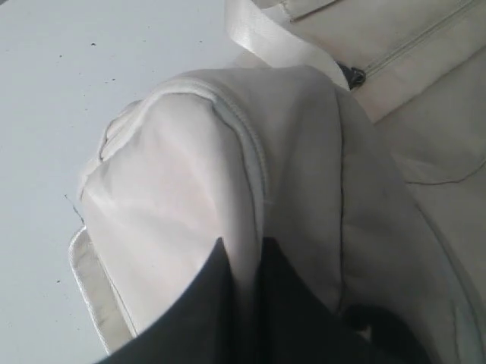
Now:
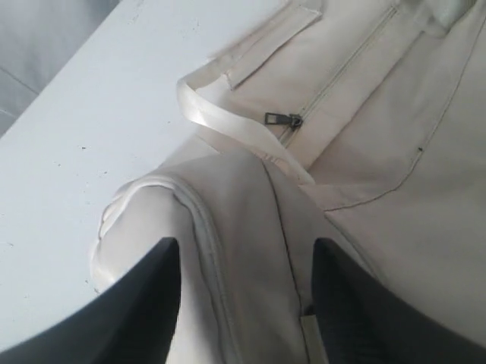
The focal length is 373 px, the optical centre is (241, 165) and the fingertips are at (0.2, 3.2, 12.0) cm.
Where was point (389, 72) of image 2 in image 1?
[476, 52]
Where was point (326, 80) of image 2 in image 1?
[405, 40]
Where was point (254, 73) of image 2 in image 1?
[321, 9]
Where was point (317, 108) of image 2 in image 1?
[385, 69]
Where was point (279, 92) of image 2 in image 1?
[346, 39]
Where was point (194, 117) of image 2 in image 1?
[239, 37]
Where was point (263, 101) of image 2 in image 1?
[324, 45]
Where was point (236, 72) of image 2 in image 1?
[297, 4]
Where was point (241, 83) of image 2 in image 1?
[304, 16]
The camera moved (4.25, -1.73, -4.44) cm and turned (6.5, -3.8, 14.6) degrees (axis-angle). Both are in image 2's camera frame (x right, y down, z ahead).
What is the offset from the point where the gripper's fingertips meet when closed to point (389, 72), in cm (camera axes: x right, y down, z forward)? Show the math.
Match in image 1: (476, 52)
Lens distortion: small
With the camera's turn undone = (476, 52) rotated by (-6.5, 3.8, -14.6) degrees = (471, 34)
Parallax in x = 471 − 389 = 82 px
Pixels from centre = 471 − 241 = 230 px
Depth = (focal length × move right − pixels from centre × move ahead) / parallax = (373 × 4.25 − 230 × (-4.44)) / 82 = (1585.25 − (-1021.2)) / 82 = 2606.45 / 82 = 31.8 cm
Right of the camera ≈ 12.4 cm
Down from the camera ≈ -7.9 cm
From the fingertips = (right, down, depth) − fingertips = (12.4, -7.9, 31.8) − (0.2, 3.2, 12.0) = (12.2, -11.1, 19.8) cm
Between the fingers? no
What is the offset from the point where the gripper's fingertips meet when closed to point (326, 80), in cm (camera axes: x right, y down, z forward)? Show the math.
Match in image 1: (405, 40)
Lens distortion: small
With the camera's turn undone = (405, 40) rotated by (-6.5, 3.8, -14.6) degrees = (397, 43)
Parallax in x = 397 − 326 = 71 px
Pixels from centre = 397 − 241 = 156 px
Depth = (focal length × move right − pixels from centre × move ahead) / parallax = (373 × 4.25 − 156 × (-4.44)) / 71 = (1585.25 − (-692.64)) / 71 = 2277.89 / 71 = 32.1 cm
Right of the camera = (x − centre x) × depth / focal length = (326 − 241) × 32.1 / 373 = 7.3 cm
Down from the camera = (y − centre y) × depth / focal length = (80 − 165) × 32.1 / 373 = -7.3 cm
From the fingertips = (right, down, depth) − fingertips = (7.3, -7.3, 32.1) − (0.2, 3.2, 12.0) = (7.1, -10.5, 20.1) cm
Between the fingers? no
